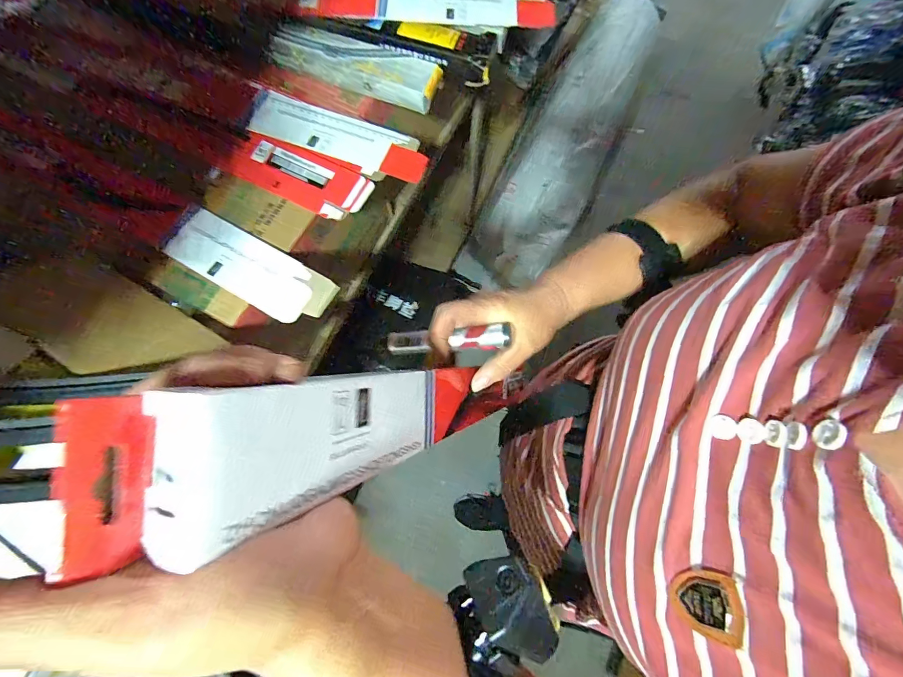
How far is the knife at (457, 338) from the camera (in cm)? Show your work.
Opposite edges: (386, 346), (511, 335)
True span across the line of sight: about 10.0 cm
Apparent span = sqrt((511 - 386)^2 + (346 - 335)^2) = 125 px
Focal length: about 390 px
Distance from the camera = focal length * true span / apparent span = 390 * 10.0 / 125 = 31.2 cm
